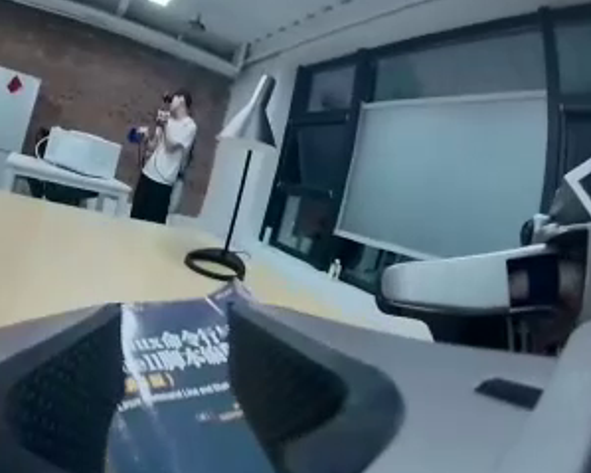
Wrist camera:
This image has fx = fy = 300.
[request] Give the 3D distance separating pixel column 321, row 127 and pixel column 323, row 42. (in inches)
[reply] Approximately 36 in.
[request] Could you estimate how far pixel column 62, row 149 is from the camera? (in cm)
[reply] Approximately 143 cm.
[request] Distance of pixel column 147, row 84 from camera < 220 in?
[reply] Yes.
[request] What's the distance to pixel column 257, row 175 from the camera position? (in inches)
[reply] Approximately 133 in.
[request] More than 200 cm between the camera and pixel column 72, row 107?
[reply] Yes.
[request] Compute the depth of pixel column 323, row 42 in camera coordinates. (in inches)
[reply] Approximately 111 in.
